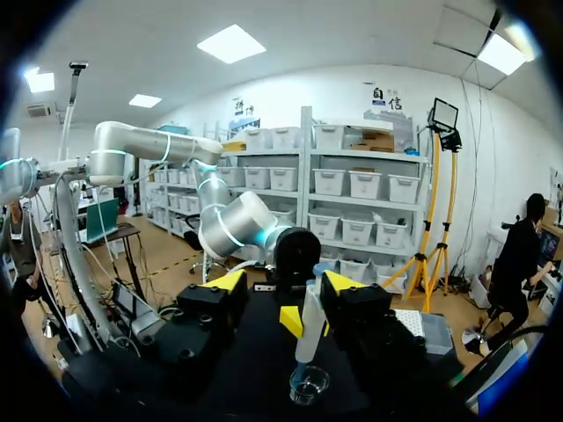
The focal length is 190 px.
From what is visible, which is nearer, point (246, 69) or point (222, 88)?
point (246, 69)

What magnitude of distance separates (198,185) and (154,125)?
5.058 metres

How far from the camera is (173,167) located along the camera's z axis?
3013 mm

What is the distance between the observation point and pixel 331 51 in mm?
1556

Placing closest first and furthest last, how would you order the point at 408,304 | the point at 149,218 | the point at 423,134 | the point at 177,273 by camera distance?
the point at 408,304, the point at 423,134, the point at 177,273, the point at 149,218

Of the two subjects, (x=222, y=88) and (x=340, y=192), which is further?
(x=222, y=88)

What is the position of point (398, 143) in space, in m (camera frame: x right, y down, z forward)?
(1.243, -0.680, 1.692)

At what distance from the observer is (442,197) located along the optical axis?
1.505 metres

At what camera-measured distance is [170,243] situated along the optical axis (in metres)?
2.609

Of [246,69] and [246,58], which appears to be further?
[246,69]

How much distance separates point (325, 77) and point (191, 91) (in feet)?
7.798

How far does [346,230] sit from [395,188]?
22.46 inches

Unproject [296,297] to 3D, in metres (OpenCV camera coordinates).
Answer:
(0.014, 0.124, 0.227)

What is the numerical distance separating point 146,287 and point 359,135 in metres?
2.777

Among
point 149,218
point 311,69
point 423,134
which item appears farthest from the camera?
point 149,218

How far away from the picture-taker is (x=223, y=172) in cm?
206.6

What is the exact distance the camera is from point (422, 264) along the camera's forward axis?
1.198m

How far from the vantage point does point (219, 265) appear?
82.33 inches

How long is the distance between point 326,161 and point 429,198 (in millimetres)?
1184

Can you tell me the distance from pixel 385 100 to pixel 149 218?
4848mm

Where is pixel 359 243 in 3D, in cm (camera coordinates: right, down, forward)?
(66.5, 34.6, 154.8)

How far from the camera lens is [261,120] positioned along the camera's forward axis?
7.828ft

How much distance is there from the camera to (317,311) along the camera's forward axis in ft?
0.526
